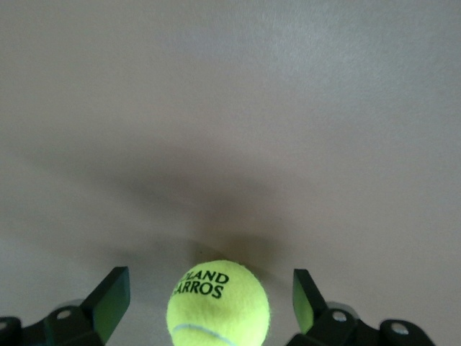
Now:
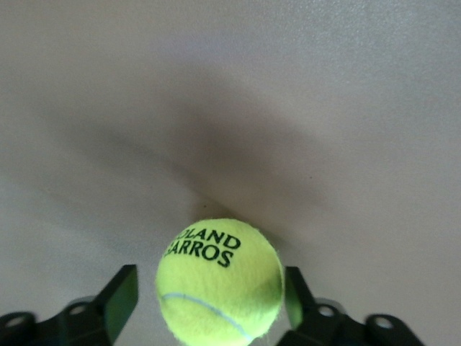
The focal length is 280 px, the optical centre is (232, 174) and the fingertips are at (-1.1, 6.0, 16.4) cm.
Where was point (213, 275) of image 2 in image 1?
[209, 306]
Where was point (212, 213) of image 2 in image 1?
[207, 257]
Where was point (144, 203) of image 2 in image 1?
[152, 256]
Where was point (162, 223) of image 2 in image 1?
[168, 270]
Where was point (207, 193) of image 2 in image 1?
[202, 242]
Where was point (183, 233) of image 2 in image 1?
[184, 276]
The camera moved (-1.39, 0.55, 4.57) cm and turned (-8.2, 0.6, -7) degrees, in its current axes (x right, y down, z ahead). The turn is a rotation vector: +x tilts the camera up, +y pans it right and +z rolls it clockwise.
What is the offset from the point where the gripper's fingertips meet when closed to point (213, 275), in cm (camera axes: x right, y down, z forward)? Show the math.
Same point in image 1: (209, 306)
Lens distortion: small
Corrected for the turn = (209, 306) rotated by (8.2, -0.6, 7) degrees = (195, 256)
Parallax in y = 256 - 275 = -19 px
Pixels from centre = 256 - 174 = 82 px
Depth = (focal length * move down - pixels from centre * move ahead) / parallax = (280 * 0.55 - 82 * 4.57) / (-19) = (154 - 374.74) / (-19) = -220.74 / (-19) = 11.6 cm
Right of the camera = (x - centre x) * depth / focal length = (213 - 232) * 11.6 / 280 = -0.8 cm
Down from the camera = (y - centre y) * depth / focal length = (275 - 174) * 11.6 / 280 = 4.2 cm
Offset = (right, down, depth) - fingertips = (-0.8, 4.2, 11.6) - (-1.1, 6.0, 16.4) = (0.3, -1.8, -4.8) cm
Between the fingers? no
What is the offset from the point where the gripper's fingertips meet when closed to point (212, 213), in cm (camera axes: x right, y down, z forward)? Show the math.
Same point in image 1: (207, 257)
Lens distortion: small
Corrected for the turn = (207, 257) rotated by (8.2, -0.6, 7) degrees = (198, 211)
Parallax in x = 198 - 212 = -14 px
Pixels from centre = 198 - 232 = -34 px
Depth = (focal length * move right - pixels from centre * move ahead) / parallax = (280 * (-1.39) - (-34) * 4.57) / (-14) = (-389.2 - (-155.38)) / (-14) = -233.82 / (-14) = 16.7 cm
Right of the camera = (x - centre x) * depth / focal length = (212 - 232) * 16.7 / 280 = -1.2 cm
Down from the camera = (y - centre y) * depth / focal length = (213 - 174) * 16.7 / 280 = 2.3 cm
Offset = (right, down, depth) - fingertips = (-1.2, 2.3, 16.7) - (-1.1, 6.0, 16.4) = (-0.1, -3.7, 0.3) cm
Between the fingers? no
